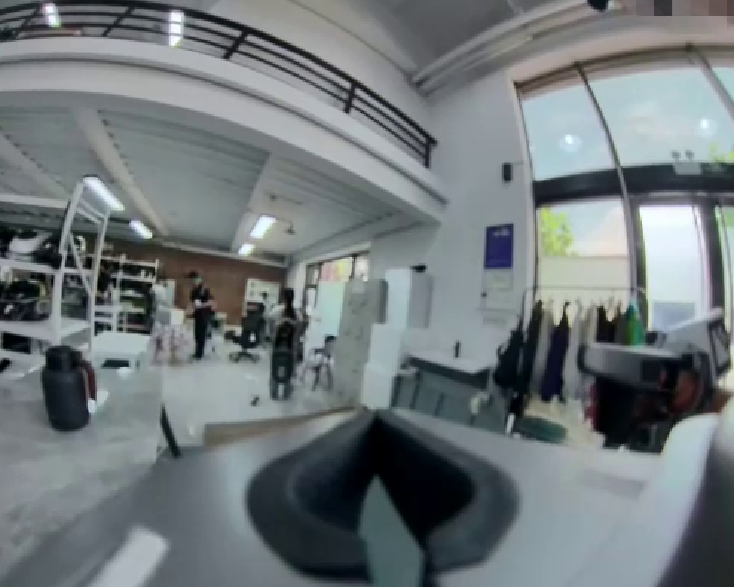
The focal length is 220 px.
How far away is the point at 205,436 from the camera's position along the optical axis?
150.4 centimetres

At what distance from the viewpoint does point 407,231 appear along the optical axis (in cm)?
308.3

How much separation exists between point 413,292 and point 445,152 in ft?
6.649

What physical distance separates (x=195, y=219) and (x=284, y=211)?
2.191m

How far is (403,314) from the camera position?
2.472 meters

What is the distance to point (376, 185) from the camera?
2.020 metres

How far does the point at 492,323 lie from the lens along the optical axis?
198.2 centimetres

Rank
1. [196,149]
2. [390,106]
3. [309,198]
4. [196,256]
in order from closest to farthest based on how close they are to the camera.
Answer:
[196,149] < [390,106] < [309,198] < [196,256]

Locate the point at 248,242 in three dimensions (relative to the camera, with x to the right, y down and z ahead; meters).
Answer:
(-2.778, -1.202, 4.869)

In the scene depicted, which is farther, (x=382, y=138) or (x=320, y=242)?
(x=320, y=242)

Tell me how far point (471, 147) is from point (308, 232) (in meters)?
3.404

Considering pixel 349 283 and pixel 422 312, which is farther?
pixel 349 283

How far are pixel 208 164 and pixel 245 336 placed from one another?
3.217 m

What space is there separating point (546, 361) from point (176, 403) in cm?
375.0

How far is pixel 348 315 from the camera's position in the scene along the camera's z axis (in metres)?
3.119

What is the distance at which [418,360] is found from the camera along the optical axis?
6.803ft

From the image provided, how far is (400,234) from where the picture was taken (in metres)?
3.209

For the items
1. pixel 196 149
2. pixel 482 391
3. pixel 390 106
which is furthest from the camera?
pixel 390 106

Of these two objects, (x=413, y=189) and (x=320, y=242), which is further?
(x=320, y=242)

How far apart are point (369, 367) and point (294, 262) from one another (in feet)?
15.141

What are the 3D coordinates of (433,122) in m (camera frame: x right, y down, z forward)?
(1.014, -2.673, 2.925)

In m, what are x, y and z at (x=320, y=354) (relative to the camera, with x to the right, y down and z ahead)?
(-0.855, 1.109, 3.933)

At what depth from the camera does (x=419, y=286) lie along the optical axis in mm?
2525
